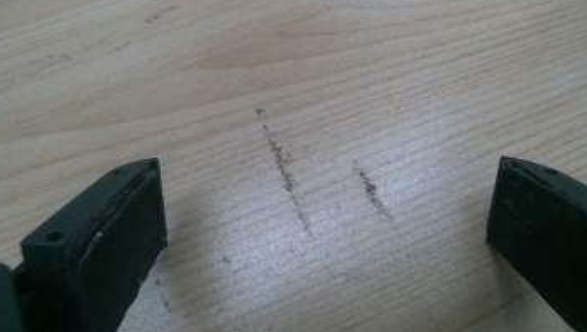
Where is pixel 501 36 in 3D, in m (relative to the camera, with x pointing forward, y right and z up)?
(0.122, 0.070, 0.043)

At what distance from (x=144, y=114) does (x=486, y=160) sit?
4.16 inches

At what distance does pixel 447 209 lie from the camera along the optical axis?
0.101 metres

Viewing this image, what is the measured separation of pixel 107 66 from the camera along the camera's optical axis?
126mm

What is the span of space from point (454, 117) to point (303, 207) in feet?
0.175

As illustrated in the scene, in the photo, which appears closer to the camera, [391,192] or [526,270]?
[526,270]

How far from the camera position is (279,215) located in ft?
0.339

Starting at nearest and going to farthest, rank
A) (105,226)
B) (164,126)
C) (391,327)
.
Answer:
(105,226) < (391,327) < (164,126)

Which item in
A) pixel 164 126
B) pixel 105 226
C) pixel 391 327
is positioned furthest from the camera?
pixel 164 126

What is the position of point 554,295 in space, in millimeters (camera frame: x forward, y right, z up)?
(72, 50, -25)

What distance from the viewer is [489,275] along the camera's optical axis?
9.5 centimetres

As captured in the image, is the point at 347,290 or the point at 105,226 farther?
the point at 347,290

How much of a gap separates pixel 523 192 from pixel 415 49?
6.4 centimetres

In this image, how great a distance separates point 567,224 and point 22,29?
7.01 inches

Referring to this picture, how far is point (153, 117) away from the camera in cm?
11.8

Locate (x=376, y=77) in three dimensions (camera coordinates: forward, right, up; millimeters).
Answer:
(118, 27, 29)

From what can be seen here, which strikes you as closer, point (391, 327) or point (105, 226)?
point (105, 226)

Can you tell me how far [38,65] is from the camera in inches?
5.05

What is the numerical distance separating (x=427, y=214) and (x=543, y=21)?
0.269 ft

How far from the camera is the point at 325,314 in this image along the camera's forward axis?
9.4cm

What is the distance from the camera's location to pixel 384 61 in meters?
0.120

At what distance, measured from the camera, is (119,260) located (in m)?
0.069

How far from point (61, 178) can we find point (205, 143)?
0.046 metres
